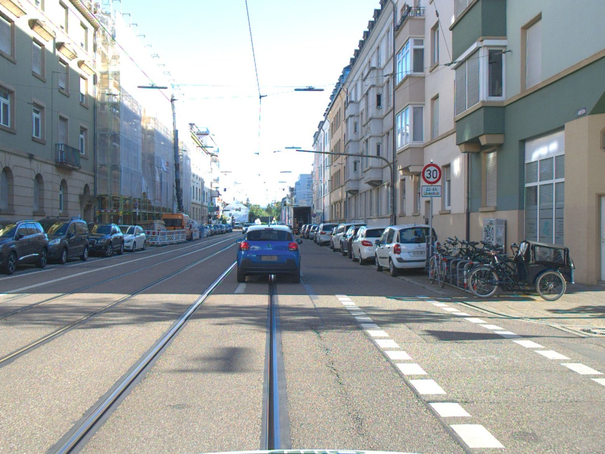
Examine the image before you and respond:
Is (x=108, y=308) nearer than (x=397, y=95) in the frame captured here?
Yes

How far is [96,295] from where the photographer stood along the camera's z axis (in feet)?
41.8

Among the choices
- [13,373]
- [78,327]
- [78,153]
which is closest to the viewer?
[13,373]

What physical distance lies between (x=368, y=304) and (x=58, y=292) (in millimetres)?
6885

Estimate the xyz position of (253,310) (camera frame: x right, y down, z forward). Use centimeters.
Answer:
(-88, 141, 1084)

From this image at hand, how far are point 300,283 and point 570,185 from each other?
7.43m

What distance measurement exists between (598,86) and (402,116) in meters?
18.6

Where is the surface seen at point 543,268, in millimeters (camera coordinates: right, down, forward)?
(5033, 824, 12884)

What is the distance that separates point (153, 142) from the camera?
176ft

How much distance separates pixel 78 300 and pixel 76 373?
5.97m

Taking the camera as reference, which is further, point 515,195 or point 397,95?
point 397,95

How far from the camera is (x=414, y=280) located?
17226 millimetres

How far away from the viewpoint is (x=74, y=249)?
2562 centimetres

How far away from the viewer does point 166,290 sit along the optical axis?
13.7 metres

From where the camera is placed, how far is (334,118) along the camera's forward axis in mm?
74855

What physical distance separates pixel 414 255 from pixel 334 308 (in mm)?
8732

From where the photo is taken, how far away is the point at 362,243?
2509cm

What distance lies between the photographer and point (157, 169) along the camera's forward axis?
54793 mm

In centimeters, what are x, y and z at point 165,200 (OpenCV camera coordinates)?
(-1336, -242, 5909)

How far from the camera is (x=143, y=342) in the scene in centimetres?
777

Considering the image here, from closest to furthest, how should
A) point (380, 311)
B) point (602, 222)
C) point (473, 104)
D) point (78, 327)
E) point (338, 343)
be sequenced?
1. point (338, 343)
2. point (78, 327)
3. point (380, 311)
4. point (602, 222)
5. point (473, 104)

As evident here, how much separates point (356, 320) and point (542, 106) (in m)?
11.0
